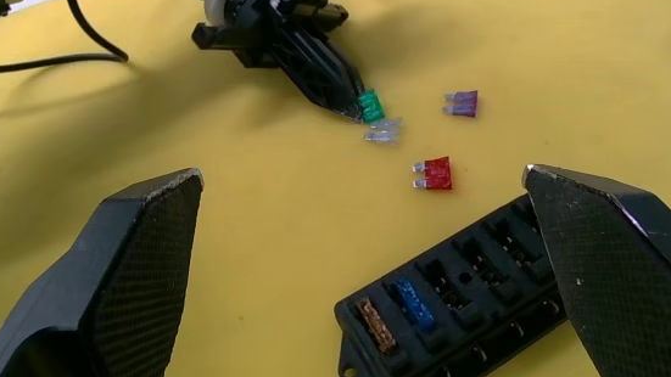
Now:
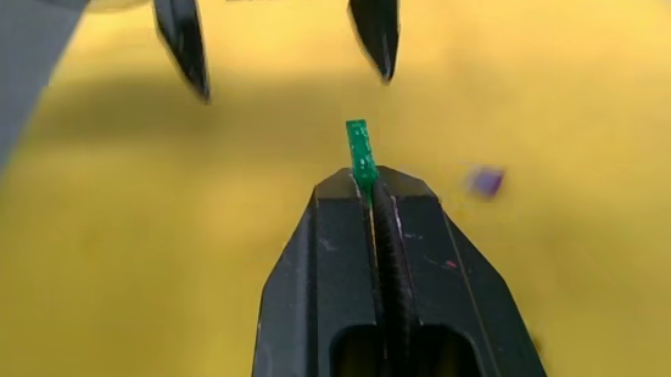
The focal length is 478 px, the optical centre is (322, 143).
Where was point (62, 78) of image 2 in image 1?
out of view
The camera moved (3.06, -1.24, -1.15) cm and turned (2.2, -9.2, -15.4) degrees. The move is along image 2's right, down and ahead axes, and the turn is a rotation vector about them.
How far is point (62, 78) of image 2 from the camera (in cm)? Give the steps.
In image 1: out of view, so can't triangulate
Depth ≈ 40.6 cm
